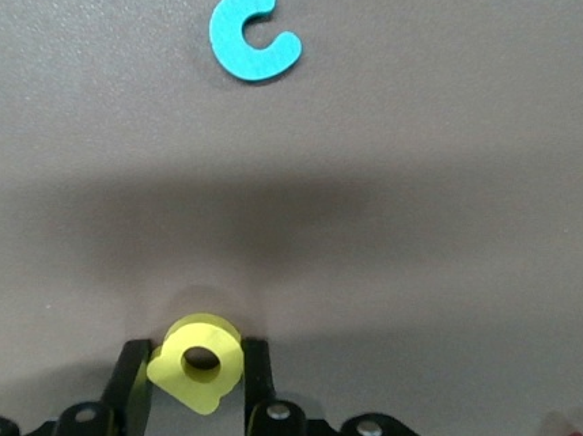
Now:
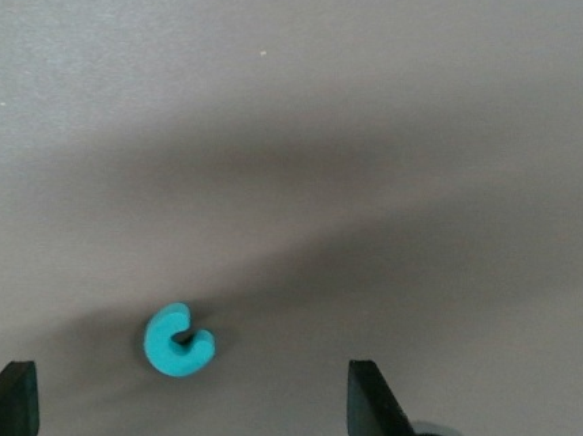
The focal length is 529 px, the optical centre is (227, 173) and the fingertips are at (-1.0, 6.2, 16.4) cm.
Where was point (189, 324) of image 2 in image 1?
[274, 4]
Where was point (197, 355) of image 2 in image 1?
[280, 52]
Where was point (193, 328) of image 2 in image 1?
[276, 23]
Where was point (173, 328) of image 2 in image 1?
[251, 6]
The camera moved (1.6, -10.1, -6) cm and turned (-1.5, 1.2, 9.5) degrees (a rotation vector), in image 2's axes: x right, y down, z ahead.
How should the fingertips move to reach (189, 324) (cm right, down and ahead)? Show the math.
Match in image 1: (274, 4)
Lens distortion: small
Corrected for the turn = (274, 4) rotated by (1.5, -1.2, -9.5) degrees = (233, -16)
Shift in y = -16 - 324 = -340 px
Pixels from centre = -16 - 173 = -189 px
Depth = (focal length * move down - pixels from centre * move ahead) / shift = (529 * (-10.1) - (-189) * (-6)) / (-340) = (-5342.9 - 1134) / (-340) = -6476.9 / (-340) = 19.0 cm
Right of the camera = (x - centre x) * depth / focal length = (189 - 227) * 19.0 / 529 = -1.4 cm
Down from the camera = (y - centre y) * depth / focal length = (324 - 173) * 19.0 / 529 = 5.4 cm
Offset = (right, down, depth) - fingertips = (-1.4, 5.4, 19.0) - (-1.0, 6.2, 16.4) = (-0.4, -0.8, 2.6) cm
Would closing now pinch that exact spot? no
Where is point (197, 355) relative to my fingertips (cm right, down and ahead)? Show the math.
Match in image 1: (280, 52)
Lens distortion: small
Corrected for the turn = (280, 52) rotated by (1.5, -1.2, -9.5) degrees = (247, 31)
Shift in y = 31 - 355 = -324 px
Pixels from centre = 31 - 173 = -142 px
Depth = (focal length * move down - pixels from centre * move ahead) / shift = (529 * (-10.1) - (-142) * (-6)) / (-324) = (-5342.9 - 852) / (-324) = -6194.9 / (-324) = 19.1 cm
Right of the camera = (x - centre x) * depth / focal length = (197 - 227) * 19.1 / 529 = -1.1 cm
Down from the camera = (y - centre y) * depth / focal length = (355 - 173) * 19.1 / 529 = 6.6 cm
Offset = (right, down, depth) - fingertips = (-1.1, 6.6, 19.1) - (-1.0, 6.2, 16.4) = (-0.1, 0.4, 2.7) cm
Would closing now pinch that exact spot? no
